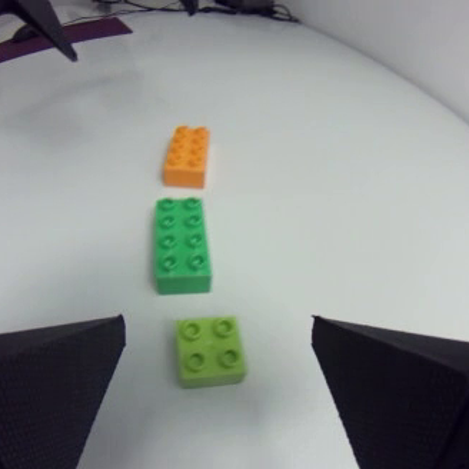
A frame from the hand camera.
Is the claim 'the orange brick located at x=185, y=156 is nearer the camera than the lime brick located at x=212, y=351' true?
no
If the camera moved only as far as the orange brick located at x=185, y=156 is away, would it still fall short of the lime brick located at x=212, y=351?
no
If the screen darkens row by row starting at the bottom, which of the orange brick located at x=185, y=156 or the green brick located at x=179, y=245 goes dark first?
the green brick
